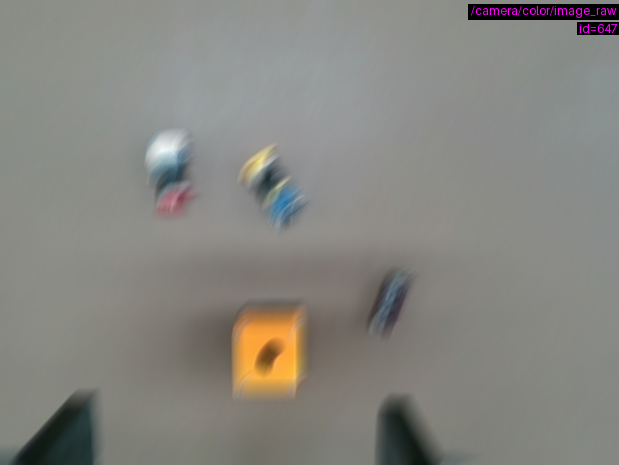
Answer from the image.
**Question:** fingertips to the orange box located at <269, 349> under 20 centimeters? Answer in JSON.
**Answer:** {"value": false}

